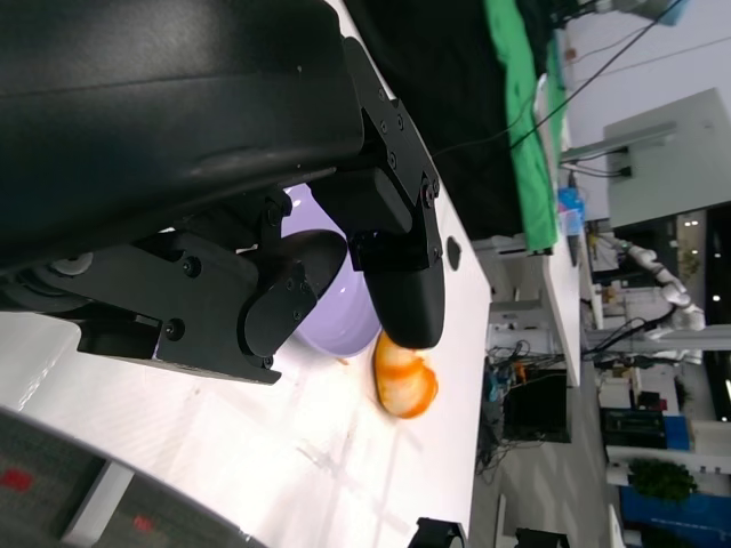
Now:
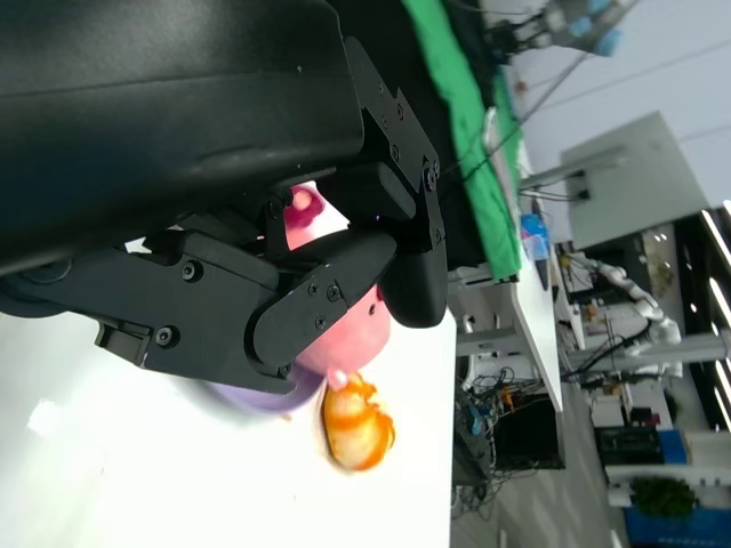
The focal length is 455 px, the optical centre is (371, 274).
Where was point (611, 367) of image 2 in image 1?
[629, 348]
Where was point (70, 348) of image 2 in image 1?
hidden
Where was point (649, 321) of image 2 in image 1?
[674, 306]
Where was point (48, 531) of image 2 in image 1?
[157, 437]
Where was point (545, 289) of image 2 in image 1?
[574, 265]
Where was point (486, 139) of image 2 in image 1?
[535, 107]
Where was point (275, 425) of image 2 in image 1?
[334, 369]
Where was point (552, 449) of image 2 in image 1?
[560, 423]
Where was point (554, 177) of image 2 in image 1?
[596, 152]
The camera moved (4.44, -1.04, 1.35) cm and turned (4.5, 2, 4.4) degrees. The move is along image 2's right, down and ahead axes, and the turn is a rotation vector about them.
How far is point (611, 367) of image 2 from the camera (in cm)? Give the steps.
Match in image 1: (629, 348)
Lens distortion: small
Corrected for the turn = (629, 348) rotated by (-4.5, -2, -4.4) degrees = (618, 364)
Disparity in x = 618 − 611 = 7 px, too small to triangulate
Depth by eye ≈ 258.1 cm
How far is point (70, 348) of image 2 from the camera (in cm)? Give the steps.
Match in image 1: hidden, so can't triangulate
Depth by eye ≈ 26.6 cm
